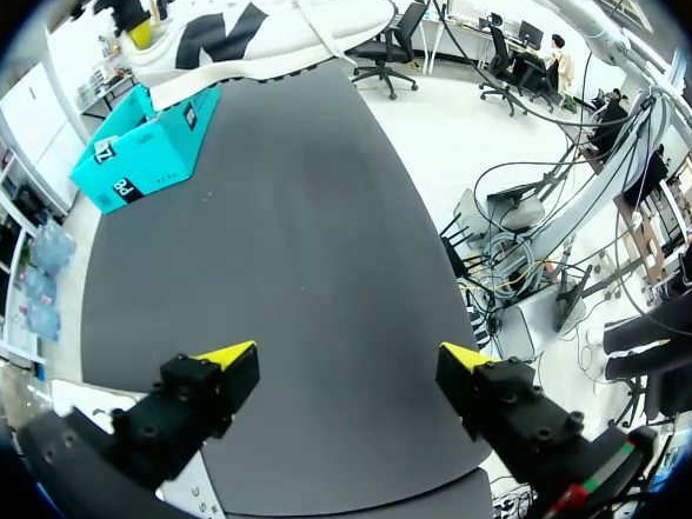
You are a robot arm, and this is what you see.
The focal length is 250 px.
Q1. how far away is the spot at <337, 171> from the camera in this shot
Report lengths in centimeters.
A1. 40.7 cm

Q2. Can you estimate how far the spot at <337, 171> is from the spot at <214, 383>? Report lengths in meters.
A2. 0.393 m

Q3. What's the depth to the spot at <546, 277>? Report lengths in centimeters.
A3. 85.2 cm

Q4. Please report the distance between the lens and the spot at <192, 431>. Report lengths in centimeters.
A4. 4.5 cm

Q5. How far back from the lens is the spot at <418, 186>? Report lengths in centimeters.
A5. 141.6 cm

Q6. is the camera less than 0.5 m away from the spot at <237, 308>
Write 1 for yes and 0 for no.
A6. 1

